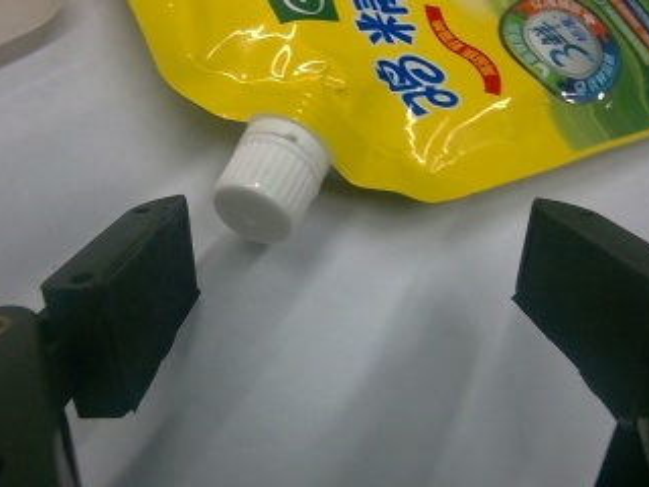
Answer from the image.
1. Please identify which of the spot at pixel (284, 179) and the spot at pixel (82, 98) is nearest the camera. Answer in a sentence.
The spot at pixel (284, 179) is in front.
2. What is the true 3D distance from the spot at pixel (410, 260) to the spot at pixel (3, 364)? Answer in a sentence.
It's about 3.5 inches.
3. I want to know how far the spot at pixel (203, 419) is from the camera. Tell me briefly.
Somewhere near 3.5 inches.
4. which one is more distant the spot at pixel (3, 364) or the spot at pixel (293, 412)
Answer in a sentence.
The spot at pixel (293, 412) lies farther out.
